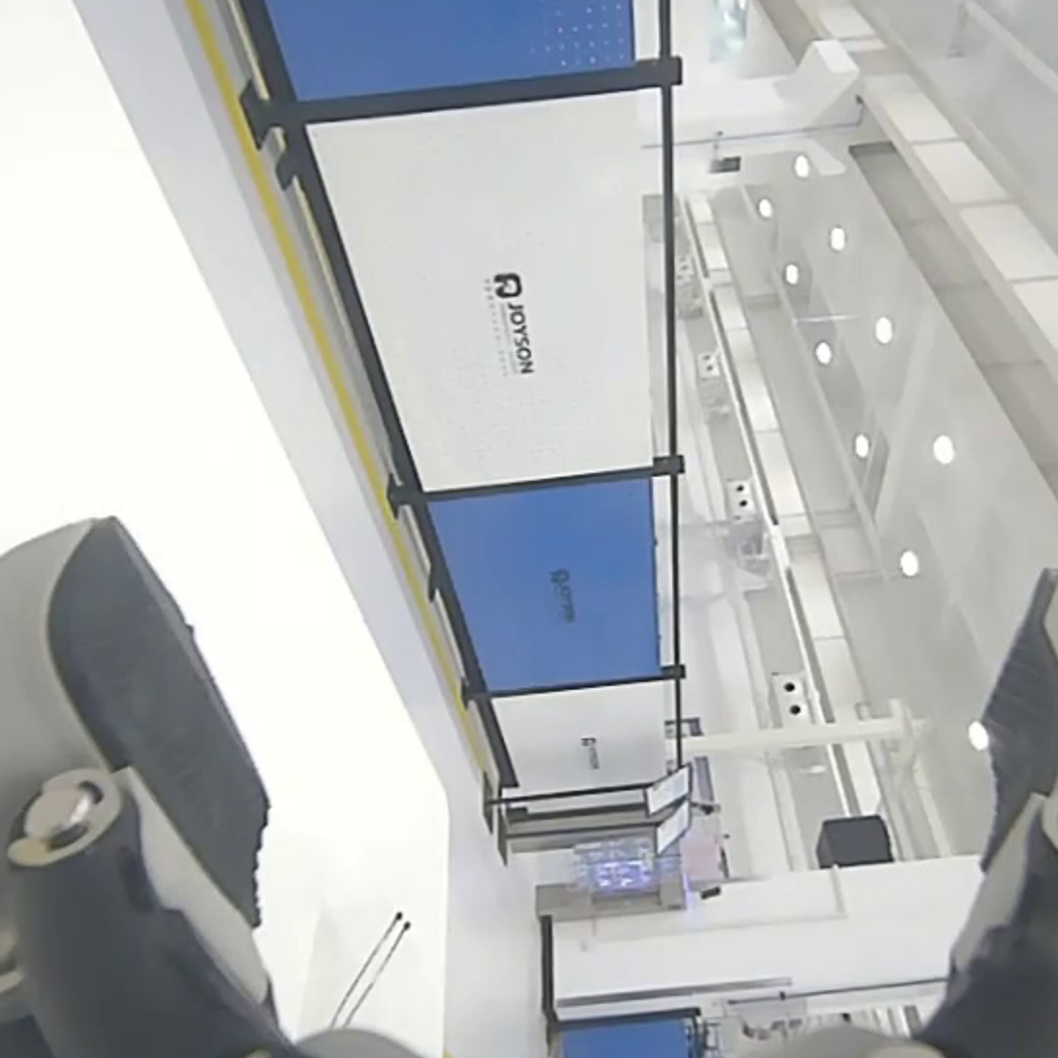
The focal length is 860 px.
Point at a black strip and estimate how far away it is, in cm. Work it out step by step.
Pixel: (638, 76)
Edge pixels: (267, 118), (683, 70)
Apparent size = √((683 − 267)² + (118 − 70)²) = 419 px
True size ≈ 106.0 cm
Depth = focal length × true size ÷ apparent size = 860 × 106.0 ÷ 419 = 217.6 cm
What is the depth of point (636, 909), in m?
4.632
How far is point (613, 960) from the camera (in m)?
4.389
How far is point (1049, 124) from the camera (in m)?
5.542
